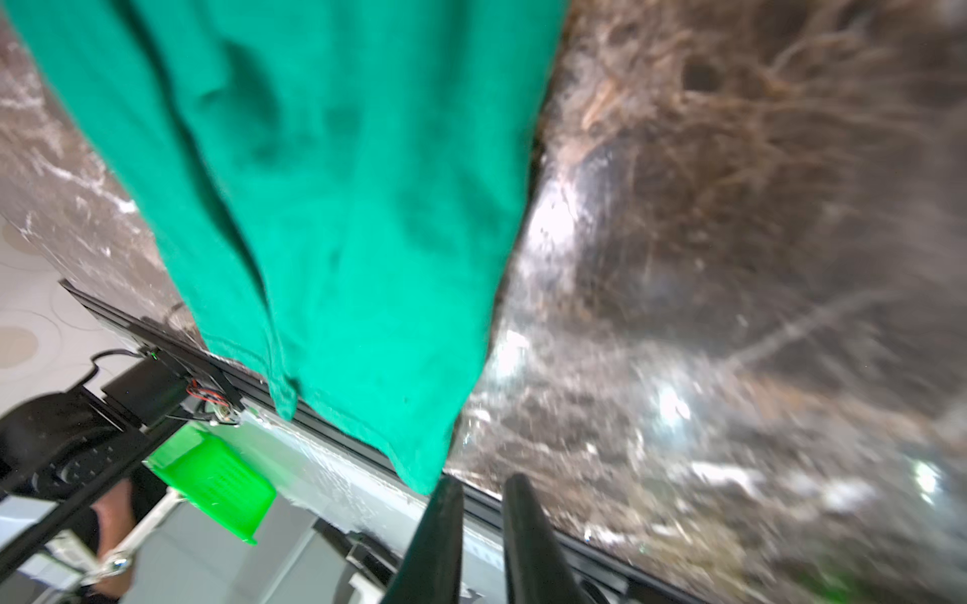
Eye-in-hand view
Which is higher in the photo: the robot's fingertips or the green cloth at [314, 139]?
the green cloth at [314, 139]

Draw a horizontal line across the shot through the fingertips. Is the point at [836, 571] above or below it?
below

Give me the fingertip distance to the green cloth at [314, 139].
roughly 103 millimetres

